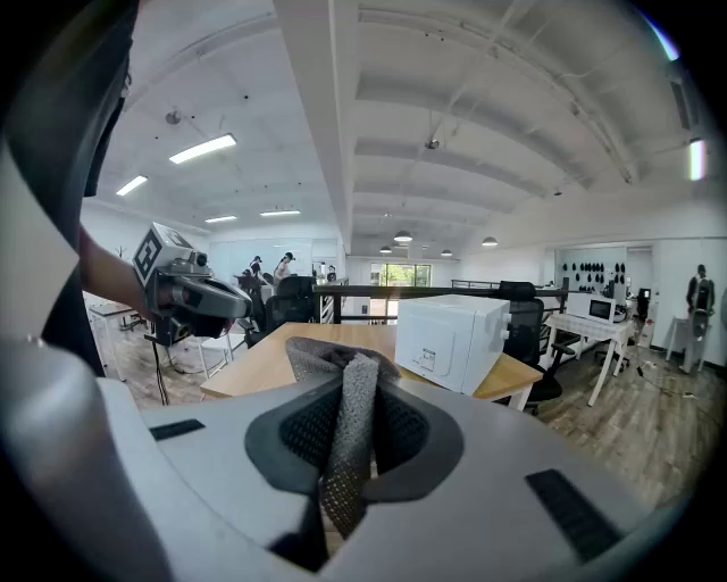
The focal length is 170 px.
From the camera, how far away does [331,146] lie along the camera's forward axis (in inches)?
45.64

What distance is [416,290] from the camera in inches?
52.65

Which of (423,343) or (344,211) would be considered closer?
(423,343)

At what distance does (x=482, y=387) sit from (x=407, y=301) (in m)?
0.386

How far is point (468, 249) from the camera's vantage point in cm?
639.9

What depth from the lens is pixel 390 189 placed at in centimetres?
441.0

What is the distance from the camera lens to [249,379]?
46.4 centimetres

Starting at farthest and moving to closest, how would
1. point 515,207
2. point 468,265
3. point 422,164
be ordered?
point 468,265 > point 515,207 > point 422,164

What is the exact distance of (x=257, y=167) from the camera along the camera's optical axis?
10.748 feet

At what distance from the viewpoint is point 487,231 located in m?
5.620

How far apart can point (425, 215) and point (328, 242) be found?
11.540 feet

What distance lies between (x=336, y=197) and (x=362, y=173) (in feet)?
7.671

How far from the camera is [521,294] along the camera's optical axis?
1.195 m

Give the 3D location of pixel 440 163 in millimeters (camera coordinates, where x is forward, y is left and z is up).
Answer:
(3179, -1731, 2839)

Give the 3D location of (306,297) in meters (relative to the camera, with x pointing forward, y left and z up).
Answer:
(1.314, 0.452, -0.067)

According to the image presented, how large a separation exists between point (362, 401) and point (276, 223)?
22.023ft

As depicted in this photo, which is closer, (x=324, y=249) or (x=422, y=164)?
(x=422, y=164)
